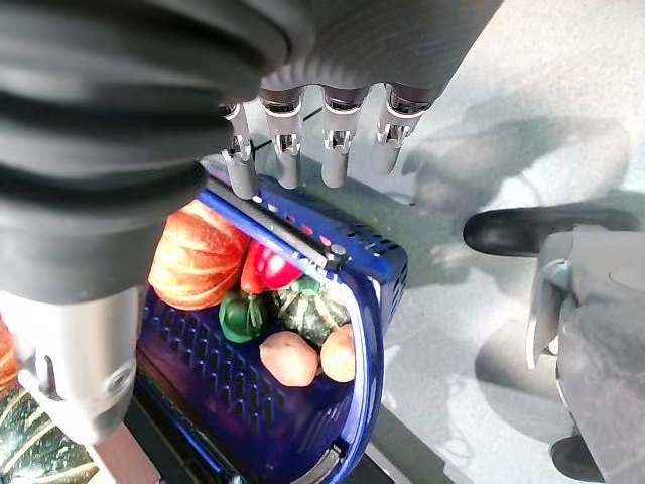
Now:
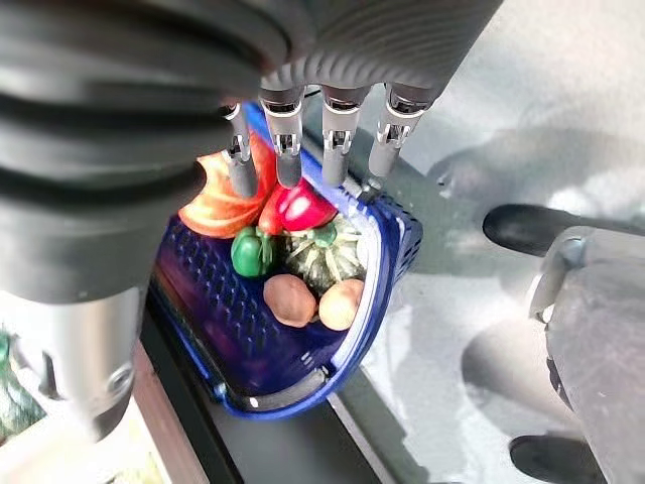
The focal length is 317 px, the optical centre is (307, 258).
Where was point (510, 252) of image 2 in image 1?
[497, 258]
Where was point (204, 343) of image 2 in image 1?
[208, 436]
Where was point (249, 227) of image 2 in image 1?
[232, 291]
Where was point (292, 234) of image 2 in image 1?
[277, 290]
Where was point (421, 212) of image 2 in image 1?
[400, 234]
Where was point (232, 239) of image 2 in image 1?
[218, 306]
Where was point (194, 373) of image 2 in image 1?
[203, 468]
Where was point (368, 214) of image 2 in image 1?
[339, 280]
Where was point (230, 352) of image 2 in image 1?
[238, 435]
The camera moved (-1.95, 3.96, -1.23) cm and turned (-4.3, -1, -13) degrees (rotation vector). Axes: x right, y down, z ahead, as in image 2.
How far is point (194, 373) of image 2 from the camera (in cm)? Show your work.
In image 1: (203, 468)
Lens distortion: small
Without the rotation = (203, 468) rotated by (4.3, 1, 13) degrees = (174, 408)
Parallax in y = 408 − 373 = 35 px
Pixels from centre = 408 − 258 = 150 px
Depth = (focal length × move down − pixels from centre × move ahead) ÷ parallax = (317 × 3.96 − 150 × (-1.23)) ÷ 35 = (1255.32 − (-184.5)) ÷ 35 = 1439.82 ÷ 35 = 41.1 cm
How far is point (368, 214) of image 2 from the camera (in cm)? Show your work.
In image 1: (339, 280)
Lens distortion: small
Without the rotation = (339, 280) rotated by (4.3, 1, 13) degrees = (341, 264)
Parallax in y = 264 − 214 = 50 px
Pixels from centre = 264 − 258 = 6 px
Depth = (focal length × move down − pixels from centre × move ahead) ÷ parallax = (317 × 3.96 − 6 × (-1.23)) ÷ 50 = (1255.32 − (-7.38)) ÷ 50 = 1262.7 ÷ 50 = 25.3 cm
